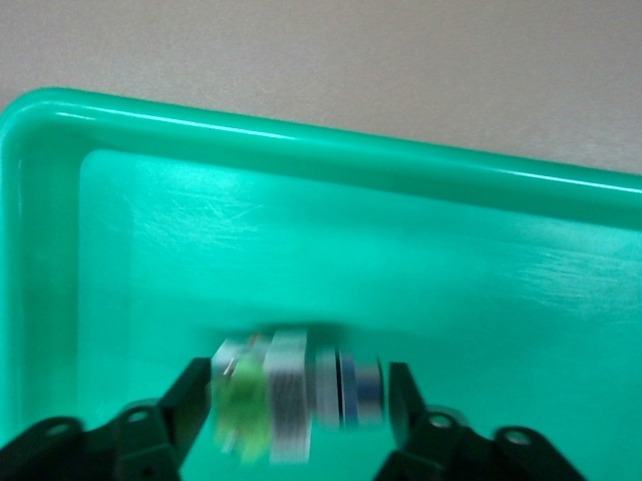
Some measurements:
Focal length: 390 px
Query: Say the depth of the spot at pixel [619, 294]. A rough figure will do.
Result: 17 cm
Query: Tell me the distance from the viewpoint to the blurred grey-bodied green button at [290, 396]. A rough figure will do.
Result: 15 cm
Query: When you look at this photo, can you tell me which of the two, the spot at pixel [408, 341] or the spot at pixel [347, 43], is positioned farther away from the camera that took it?
Result: the spot at pixel [408, 341]
Query: I want the one farther from the camera, the tray floor at [451, 262] or the spot at pixel [230, 380].
Result: the tray floor at [451, 262]
Query: Work out how far the spot at pixel [193, 25] is from the camera's viewpoint. A rough figure will do.
Result: 16 cm
Query: Estimate how far from the lens the spot at pixel [274, 420] is. A rough figure will do.
Result: 14 cm
Query: How far are the blurred grey-bodied green button at [290, 396] and the tray floor at [451, 262] from each other? A rough figure will do.
Result: 9 cm
Query: What distance separates the spot at pixel [505, 102] from the camera? A rough figure will do.
Result: 16 cm
